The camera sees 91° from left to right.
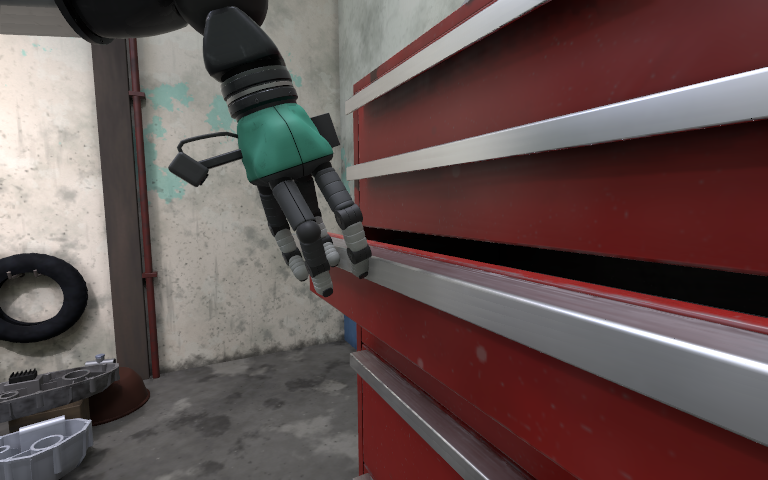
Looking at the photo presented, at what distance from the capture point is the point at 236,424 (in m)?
1.30

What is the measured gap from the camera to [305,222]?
291 millimetres

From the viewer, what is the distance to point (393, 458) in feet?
1.99

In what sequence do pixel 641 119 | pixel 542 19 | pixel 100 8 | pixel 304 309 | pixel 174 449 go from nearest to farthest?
1. pixel 641 119
2. pixel 100 8
3. pixel 542 19
4. pixel 174 449
5. pixel 304 309

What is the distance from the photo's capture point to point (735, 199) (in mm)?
211

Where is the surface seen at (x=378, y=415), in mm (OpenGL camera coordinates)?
(-10, -304, -650)

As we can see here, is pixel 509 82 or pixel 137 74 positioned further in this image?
pixel 137 74

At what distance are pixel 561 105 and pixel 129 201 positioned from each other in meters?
1.73

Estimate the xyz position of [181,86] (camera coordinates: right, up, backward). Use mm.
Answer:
(-883, 669, -1634)

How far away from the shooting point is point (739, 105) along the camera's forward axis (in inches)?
7.15

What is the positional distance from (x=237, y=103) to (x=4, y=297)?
1.77 m

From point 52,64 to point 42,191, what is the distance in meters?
0.49

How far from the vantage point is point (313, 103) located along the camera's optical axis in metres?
1.91

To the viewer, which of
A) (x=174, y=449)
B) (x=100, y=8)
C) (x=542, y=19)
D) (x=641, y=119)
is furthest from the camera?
(x=174, y=449)

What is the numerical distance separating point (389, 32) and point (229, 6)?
1.36 metres

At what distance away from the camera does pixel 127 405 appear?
137.1 cm

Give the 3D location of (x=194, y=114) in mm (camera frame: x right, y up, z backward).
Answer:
(-842, 558, -1666)

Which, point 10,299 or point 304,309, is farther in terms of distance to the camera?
point 304,309

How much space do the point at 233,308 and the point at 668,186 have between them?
1.85 meters

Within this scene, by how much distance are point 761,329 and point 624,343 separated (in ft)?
0.15

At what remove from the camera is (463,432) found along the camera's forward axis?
1.415 ft

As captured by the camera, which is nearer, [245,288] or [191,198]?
[191,198]

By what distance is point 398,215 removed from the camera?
0.55m
